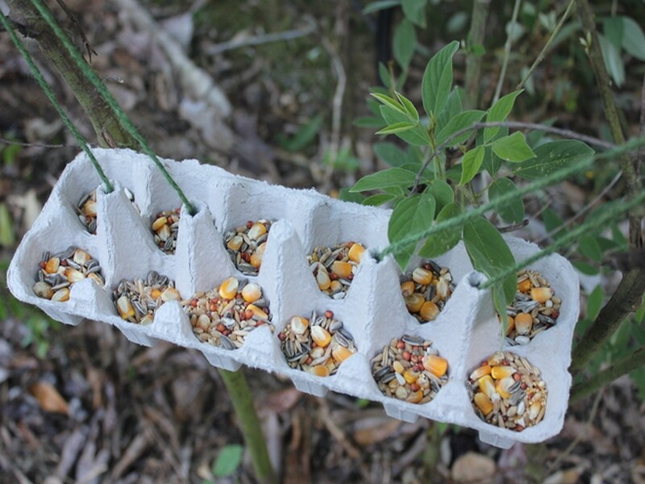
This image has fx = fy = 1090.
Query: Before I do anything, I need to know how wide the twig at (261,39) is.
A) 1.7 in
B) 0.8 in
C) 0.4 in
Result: C
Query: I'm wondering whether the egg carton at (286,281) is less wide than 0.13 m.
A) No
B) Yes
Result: B
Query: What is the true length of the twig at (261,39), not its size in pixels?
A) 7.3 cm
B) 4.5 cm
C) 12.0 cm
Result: C
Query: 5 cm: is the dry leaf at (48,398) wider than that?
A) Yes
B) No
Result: B
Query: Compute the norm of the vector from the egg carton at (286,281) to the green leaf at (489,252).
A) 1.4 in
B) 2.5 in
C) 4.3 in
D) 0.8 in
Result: C
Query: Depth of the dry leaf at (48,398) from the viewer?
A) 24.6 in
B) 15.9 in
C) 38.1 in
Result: C
